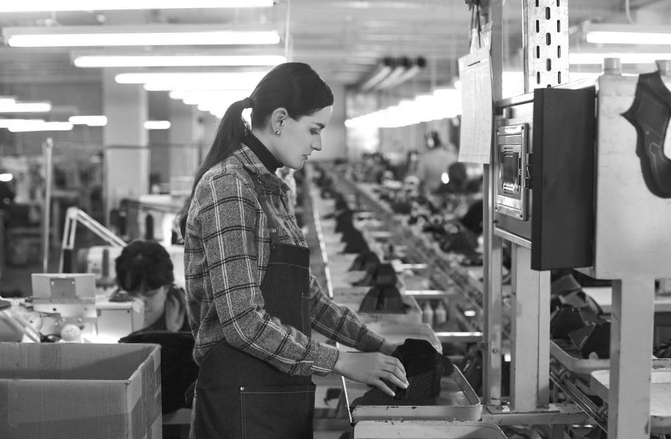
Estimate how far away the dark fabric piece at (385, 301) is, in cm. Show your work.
Edge pixels: (359, 305), (407, 306)
Actual span ~ 21.8 cm
Span in pixels = sqrt((407 - 359)**2 + (306 - 305)**2) = 48 px
Focal length ~ 770 px
Distance = focal length * actual span / span in pixels = 770 * 21.8 / 48 = 349.7 cm
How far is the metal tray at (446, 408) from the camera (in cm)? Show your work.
Edge pixels: (347, 397), (476, 395)
Actual span ~ 31.7 cm
Span in pixels = sqrt((476 - 347)**2 + (397 - 395)**2) = 129 px
Distance = focal length * actual span / span in pixels = 770 * 31.7 / 129 = 189.2 cm
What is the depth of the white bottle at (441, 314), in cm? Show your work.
Edge pixels: (440, 301), (440, 325)
Actual span ~ 14.4 cm
Span in pixels = 325 - 301 = 24 px
Distance = focal length * actual span / span in pixels = 770 * 14.4 / 24 = 462.0 cm
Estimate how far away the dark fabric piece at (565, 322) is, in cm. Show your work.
Edge pixels: (549, 324), (584, 324)
Actual span ~ 12.9 cm
Span in pixels = 584 - 549 = 35 px
Distance = focal length * actual span / span in pixels = 770 * 12.9 / 35 = 283.8 cm
